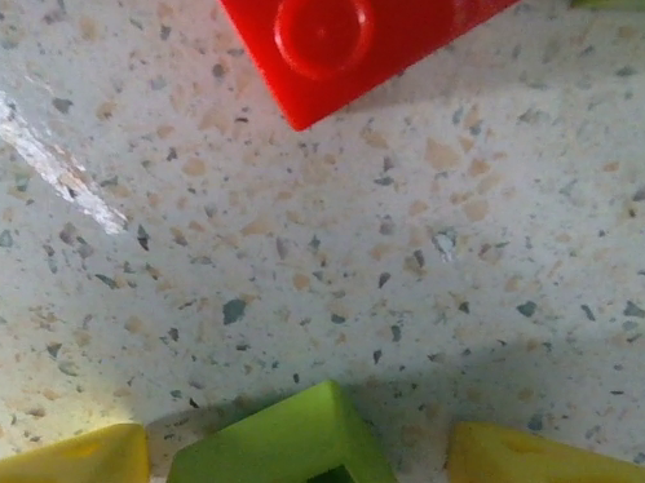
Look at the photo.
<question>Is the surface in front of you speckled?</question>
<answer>Yes, it is.</answer>
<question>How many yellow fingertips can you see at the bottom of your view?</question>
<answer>There are two yellow fingertips.</answer>
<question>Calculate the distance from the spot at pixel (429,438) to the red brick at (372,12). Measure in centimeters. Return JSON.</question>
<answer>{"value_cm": 7.4}</answer>
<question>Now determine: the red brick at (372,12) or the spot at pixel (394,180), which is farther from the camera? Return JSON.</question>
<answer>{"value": "spot at pixel (394,180)"}</answer>
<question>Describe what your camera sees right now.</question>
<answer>A pale surface with tan and dark flecks fills most of the view, with a whitish streak on the left. A shiny red block with a round stud enters from the top, and a green block sits at the bottom. Yellow gripper fingertips show in the two lower corners.</answer>
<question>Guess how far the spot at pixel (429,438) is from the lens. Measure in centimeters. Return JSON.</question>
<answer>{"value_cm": 9.3}</answer>
